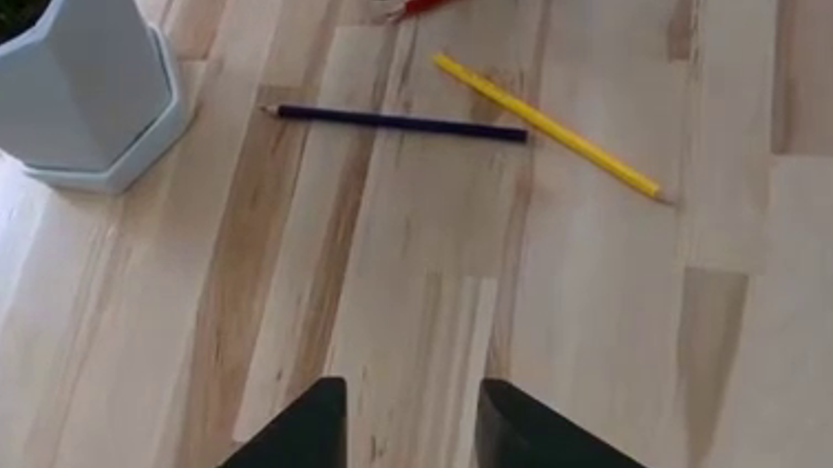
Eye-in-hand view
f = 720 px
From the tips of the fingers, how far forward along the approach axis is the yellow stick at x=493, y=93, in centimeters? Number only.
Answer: 35
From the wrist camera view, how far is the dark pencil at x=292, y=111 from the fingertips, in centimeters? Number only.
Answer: 39
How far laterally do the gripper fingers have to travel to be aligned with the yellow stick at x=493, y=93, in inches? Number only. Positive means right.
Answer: 3
